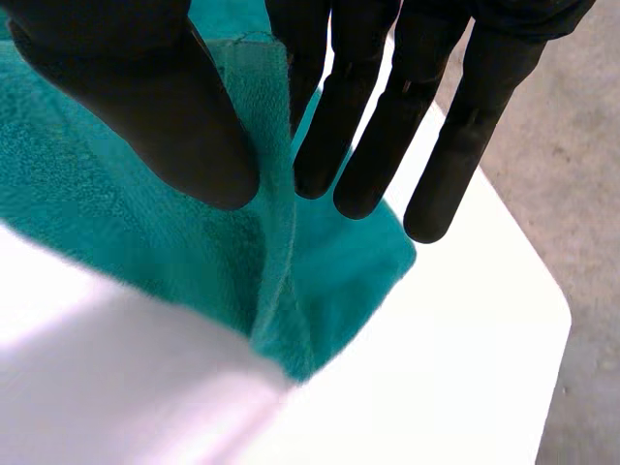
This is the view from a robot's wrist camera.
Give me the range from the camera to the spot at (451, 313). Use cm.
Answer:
40.0cm
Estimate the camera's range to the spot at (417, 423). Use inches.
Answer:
12.2in
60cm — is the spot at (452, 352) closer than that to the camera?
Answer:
Yes
